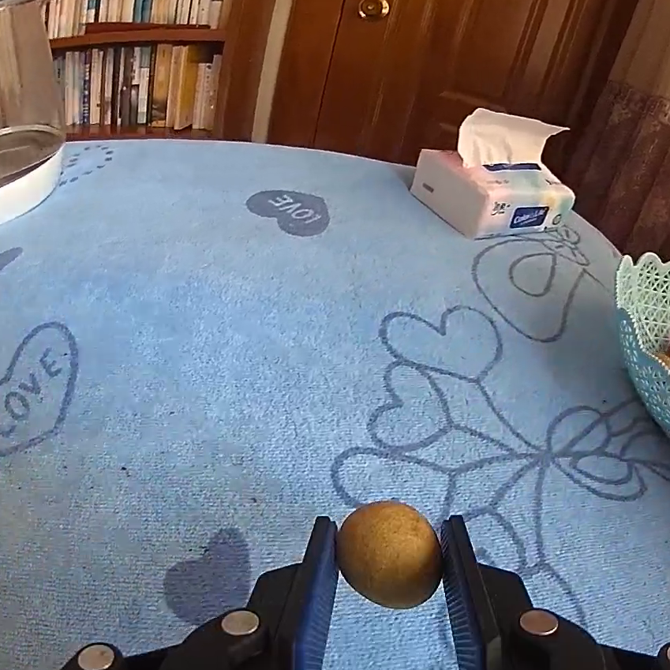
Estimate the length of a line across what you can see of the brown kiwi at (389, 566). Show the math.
True span ≈ 2.6 cm
Edge pixels: (389, 500), (389, 608)
Span in the image = 608 − 500 = 108 px
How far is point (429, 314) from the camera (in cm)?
27.8
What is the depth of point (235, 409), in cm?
20.2
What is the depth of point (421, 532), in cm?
11.0
